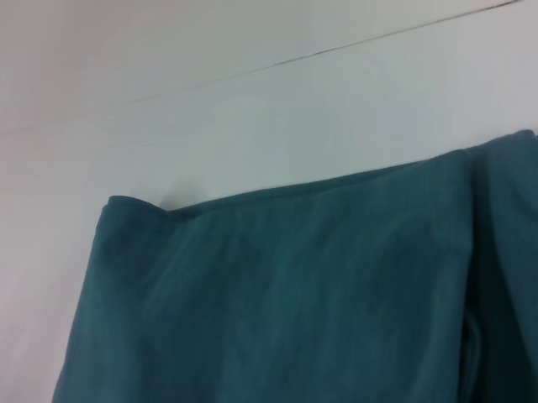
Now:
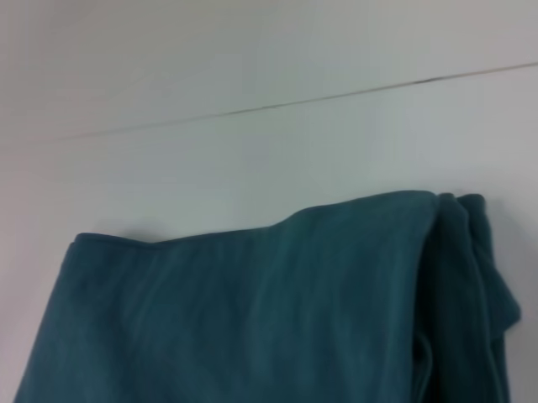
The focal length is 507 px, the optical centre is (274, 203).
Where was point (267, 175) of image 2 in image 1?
[328, 124]
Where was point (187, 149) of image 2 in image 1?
[241, 104]
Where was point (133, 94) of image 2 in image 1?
[181, 55]
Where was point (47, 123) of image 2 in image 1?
[97, 93]
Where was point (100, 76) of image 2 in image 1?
[146, 41]
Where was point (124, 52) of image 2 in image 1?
[169, 14]
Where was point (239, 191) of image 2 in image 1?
[298, 142]
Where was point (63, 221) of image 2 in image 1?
[121, 187]
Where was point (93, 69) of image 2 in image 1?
[139, 34]
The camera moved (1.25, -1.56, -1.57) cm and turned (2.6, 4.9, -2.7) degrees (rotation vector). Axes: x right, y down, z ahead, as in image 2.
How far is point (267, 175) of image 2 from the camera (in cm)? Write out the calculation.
Match in image 1: (328, 124)
Lens distortion: small
With the camera's turn undone = (328, 124) rotated by (-2.6, -4.9, 2.7) degrees = (287, 149)
Shift in y = 149 − 175 = -26 px
Pixels from centre = 149 − 203 = -54 px
Depth = (focal length × move down − pixels from centre × move ahead) / shift = (507 × (-1.56) − (-54) × (-1.57)) / (-26) = (-790.92 − 84.78) / (-26) = -875.7 / (-26) = 33.7 cm
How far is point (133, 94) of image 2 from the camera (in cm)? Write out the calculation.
Match in image 1: (181, 55)
Lens distortion: small
With the camera's turn undone = (181, 55) rotated by (-2.6, -4.9, 2.7) degrees = (143, 72)
Shift in y = 72 − 94 = -22 px
Pixels from centre = 72 − 203 = -131 px
Depth = (focal length × move down − pixels from centre × move ahead) / shift = (507 × (-1.56) − (-131) × (-1.57)) / (-22) = (-790.92 − 205.67) / (-22) = -996.59 / (-22) = 45.3 cm
